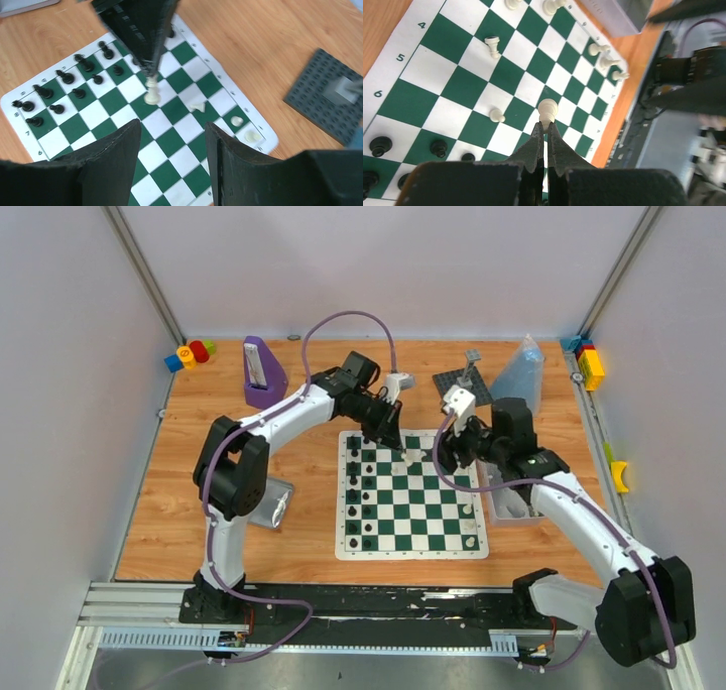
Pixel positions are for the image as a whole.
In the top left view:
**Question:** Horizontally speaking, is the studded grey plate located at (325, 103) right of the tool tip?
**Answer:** yes

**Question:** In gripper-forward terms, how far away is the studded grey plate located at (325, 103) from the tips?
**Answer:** about 4.7 in

